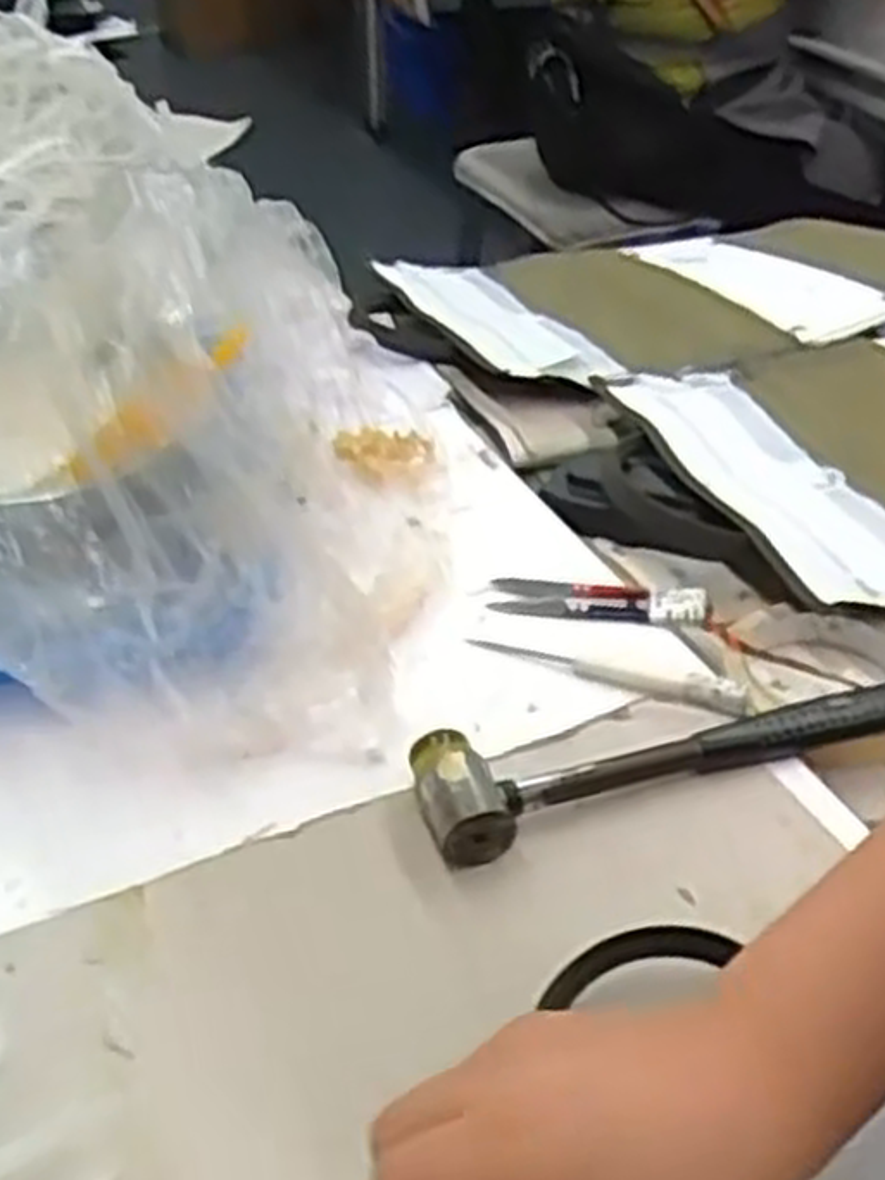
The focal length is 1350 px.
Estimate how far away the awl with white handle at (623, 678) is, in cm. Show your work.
Endpoints: (469, 640), (750, 705)
Real size ≈ 12.8 cm
Size in pixels = √((750 − 469)² + (705 − 640)²) = 288 px
Depth = focal length × real size / size in pixels = 1350 × 12.8 / 288 = 60.0 cm
